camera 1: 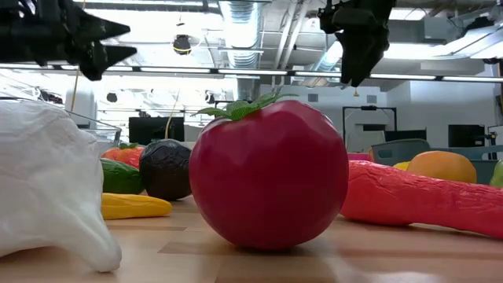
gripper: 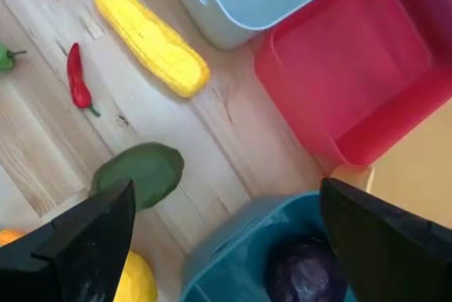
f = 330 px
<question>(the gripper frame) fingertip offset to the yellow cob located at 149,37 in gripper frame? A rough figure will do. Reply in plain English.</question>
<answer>About 47 mm to the left, 39 mm up and 169 mm forward.</answer>
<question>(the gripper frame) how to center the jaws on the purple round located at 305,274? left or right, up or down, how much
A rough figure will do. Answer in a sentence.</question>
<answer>73 mm to the right and 133 mm down should do it.</answer>
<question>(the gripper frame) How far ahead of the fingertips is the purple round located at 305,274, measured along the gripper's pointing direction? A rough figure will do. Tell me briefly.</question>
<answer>Close to 106 mm.</answer>
